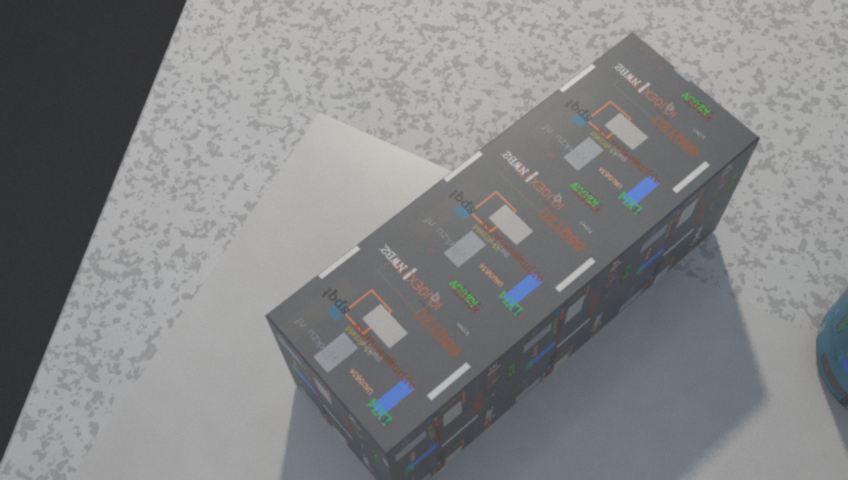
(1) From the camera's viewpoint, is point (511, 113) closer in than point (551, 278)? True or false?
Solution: false
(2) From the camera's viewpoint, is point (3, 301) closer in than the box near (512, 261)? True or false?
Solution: false
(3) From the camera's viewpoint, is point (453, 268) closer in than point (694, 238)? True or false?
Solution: true
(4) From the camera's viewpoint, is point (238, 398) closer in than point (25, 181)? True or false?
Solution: true
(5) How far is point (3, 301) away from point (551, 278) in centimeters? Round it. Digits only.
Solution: 97
